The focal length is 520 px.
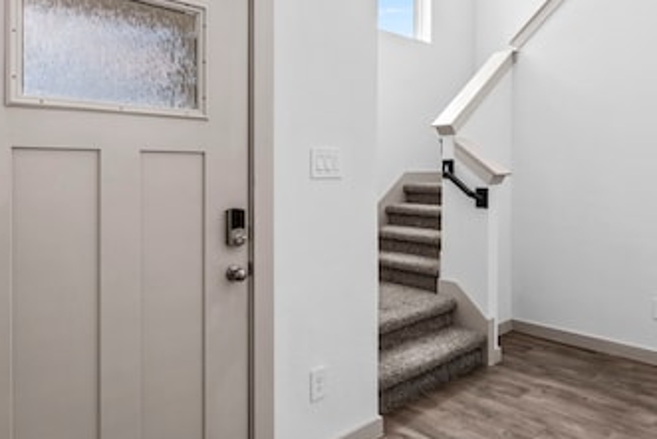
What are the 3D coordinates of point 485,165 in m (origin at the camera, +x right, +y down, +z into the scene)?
(0.99, -0.34, 3.12)

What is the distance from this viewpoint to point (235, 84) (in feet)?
6.41

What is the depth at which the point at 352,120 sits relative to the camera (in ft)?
7.63

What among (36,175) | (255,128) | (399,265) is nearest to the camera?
(36,175)

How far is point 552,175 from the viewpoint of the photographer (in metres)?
3.52

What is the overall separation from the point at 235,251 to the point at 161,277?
10.3 inches

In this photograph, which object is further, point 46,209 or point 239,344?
point 239,344

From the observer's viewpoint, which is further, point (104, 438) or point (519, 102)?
point (519, 102)

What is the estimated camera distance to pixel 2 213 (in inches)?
62.5

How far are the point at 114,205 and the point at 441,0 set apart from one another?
4074 millimetres

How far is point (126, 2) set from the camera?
1739 mm

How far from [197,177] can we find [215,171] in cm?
6

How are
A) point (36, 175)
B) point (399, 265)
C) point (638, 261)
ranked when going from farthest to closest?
1. point (399, 265)
2. point (638, 261)
3. point (36, 175)

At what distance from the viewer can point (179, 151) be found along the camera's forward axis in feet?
6.13

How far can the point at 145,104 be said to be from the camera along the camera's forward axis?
5.90 ft

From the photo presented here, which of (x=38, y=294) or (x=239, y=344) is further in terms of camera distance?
(x=239, y=344)

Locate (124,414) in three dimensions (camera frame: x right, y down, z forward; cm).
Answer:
(-61, 60, 185)

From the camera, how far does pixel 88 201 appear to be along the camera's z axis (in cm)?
172

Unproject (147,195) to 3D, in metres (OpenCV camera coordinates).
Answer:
(-0.56, -0.09, 1.83)

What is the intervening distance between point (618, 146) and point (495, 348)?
1543 mm

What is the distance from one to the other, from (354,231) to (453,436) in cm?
107

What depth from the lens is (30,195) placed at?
1.63 meters

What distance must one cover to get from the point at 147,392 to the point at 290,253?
0.66 m
